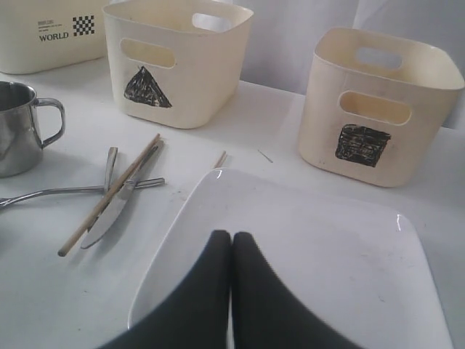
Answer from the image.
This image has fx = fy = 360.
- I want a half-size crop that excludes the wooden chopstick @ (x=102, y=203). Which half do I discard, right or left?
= left
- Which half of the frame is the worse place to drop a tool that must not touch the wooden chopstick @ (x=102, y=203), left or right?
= left
